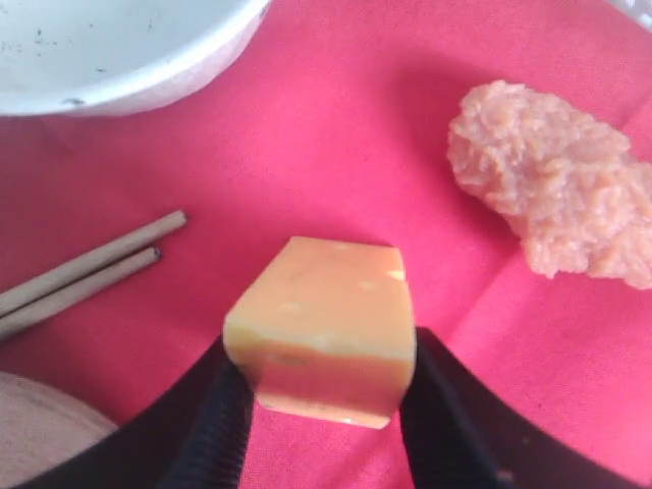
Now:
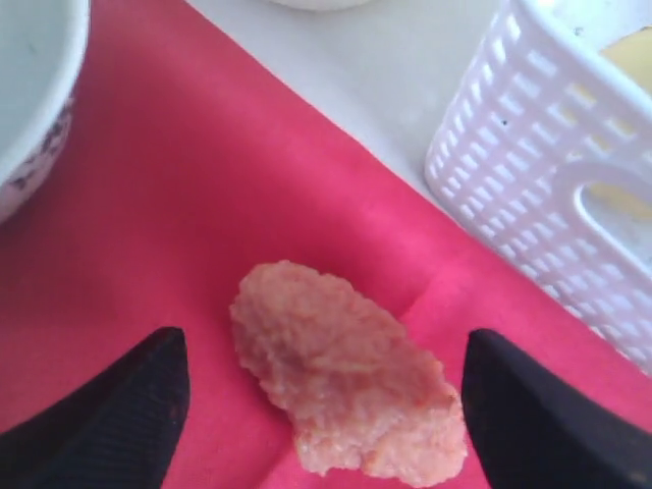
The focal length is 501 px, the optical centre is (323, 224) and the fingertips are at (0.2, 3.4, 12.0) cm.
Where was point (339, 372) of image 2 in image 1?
[576, 173]
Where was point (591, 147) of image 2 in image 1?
out of view
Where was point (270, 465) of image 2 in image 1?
[489, 276]
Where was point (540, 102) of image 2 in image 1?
out of view
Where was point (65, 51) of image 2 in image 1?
out of view
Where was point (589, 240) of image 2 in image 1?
out of view
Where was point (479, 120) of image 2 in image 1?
out of view
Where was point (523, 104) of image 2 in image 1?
out of view
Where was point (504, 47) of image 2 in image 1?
out of view
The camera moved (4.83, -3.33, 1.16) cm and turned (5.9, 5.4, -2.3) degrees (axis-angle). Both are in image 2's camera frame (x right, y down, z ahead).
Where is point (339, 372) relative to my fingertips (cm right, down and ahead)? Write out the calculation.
Match in image 1: (576, 173)
Lens distortion: small
Without the rotation = (576, 173) rotated by (-5.9, -5.4, 2.3) degrees = (519, 235)
Parallax in x = 519 - 339 = 180 px
Pixels from centre = 519 - 323 = 196 px
Depth = (focal length * move right - pixels from centre * move ahead) / parallax = (501 * 4.83 - 196 * 1.16) / 180 = (2419.83 - 227.36) / 180 = 2192.47 / 180 = 12.2 cm
Right of the camera = (x - centre x) * depth / focal length = (339 - 323) * 12.2 / 501 = 0.4 cm
Down from the camera = (y - centre y) * depth / focal length = (372 - 224) * 12.2 / 501 = 3.6 cm
Offset = (right, down, depth) - fingertips = (0.4, 3.6, 12.2) - (0.2, 3.4, 12.0) = (0.2, 0.2, 0.2) cm
Between the fingers? yes
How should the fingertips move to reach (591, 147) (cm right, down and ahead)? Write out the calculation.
Match in image 1: out of view, so can't triangulate
Estimated depth ~ 10.1 cm
Right of the camera = (x - centre x) * depth / focal length = (591 - 323) * 10.1 / 501 = 5.4 cm
Down from the camera = (y - centre y) * depth / focal length = (147 - 224) * 10.1 / 501 = -1.6 cm
Offset = (right, down, depth) - fingertips = (5.4, -1.6, 10.1) - (0.2, 3.4, 12.0) = (5.2, -5.0, -1.9) cm
Between the fingers? no
